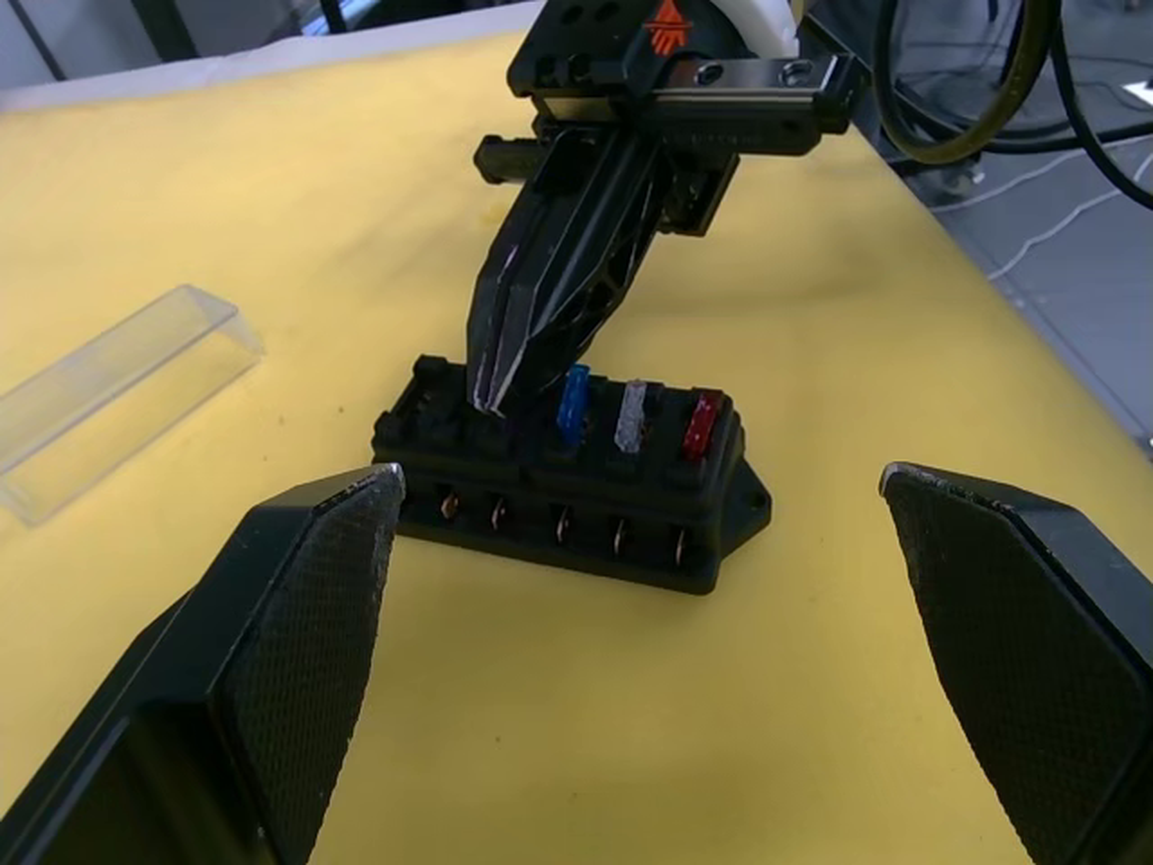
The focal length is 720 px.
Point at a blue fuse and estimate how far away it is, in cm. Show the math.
Location: (573, 400)
Endpoints: (566, 443), (579, 365)
Apparent span = √((579 − 566)² + (443 − 365)²) = 79 px
Physical span ≈ 1.9 cm
Distance from the camera = focal length × physical span / apparent span = 720 × 1.9 / 79 = 17.3 cm
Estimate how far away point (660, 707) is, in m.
0.15
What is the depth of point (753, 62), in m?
0.15
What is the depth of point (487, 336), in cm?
15.9
